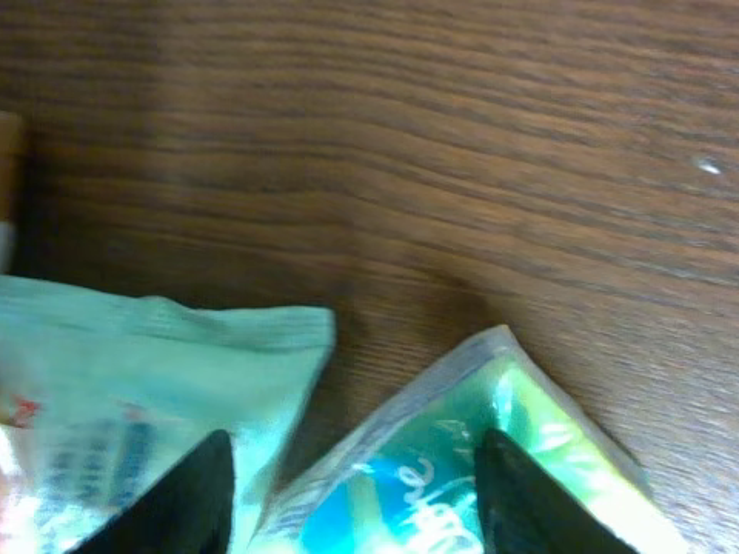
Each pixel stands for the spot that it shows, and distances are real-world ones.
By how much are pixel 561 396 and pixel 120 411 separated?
9.5 centimetres

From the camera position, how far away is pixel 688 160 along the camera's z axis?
110mm

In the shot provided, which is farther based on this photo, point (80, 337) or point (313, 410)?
point (313, 410)

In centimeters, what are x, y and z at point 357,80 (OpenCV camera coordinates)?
(-0.3, -4.8, 12.1)

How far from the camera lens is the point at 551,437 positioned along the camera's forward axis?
9.9 centimetres

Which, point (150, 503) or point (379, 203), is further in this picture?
point (379, 203)

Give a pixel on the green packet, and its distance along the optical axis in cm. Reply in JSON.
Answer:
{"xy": [399, 477], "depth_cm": 9.9}

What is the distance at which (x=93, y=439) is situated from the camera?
0.10 m

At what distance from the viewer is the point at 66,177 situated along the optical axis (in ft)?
0.45

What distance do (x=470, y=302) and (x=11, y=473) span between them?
10.5 cm

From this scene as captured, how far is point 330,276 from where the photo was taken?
127 mm

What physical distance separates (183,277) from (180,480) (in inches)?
2.88

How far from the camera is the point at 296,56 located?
12.2 cm

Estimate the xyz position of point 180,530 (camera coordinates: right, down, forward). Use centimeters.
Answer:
(-2.6, 3.4, 6.6)

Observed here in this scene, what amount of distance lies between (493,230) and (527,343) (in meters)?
0.03

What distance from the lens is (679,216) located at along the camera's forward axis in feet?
0.37

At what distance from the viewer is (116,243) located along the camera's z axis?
0.14 meters

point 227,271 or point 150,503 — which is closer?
point 150,503
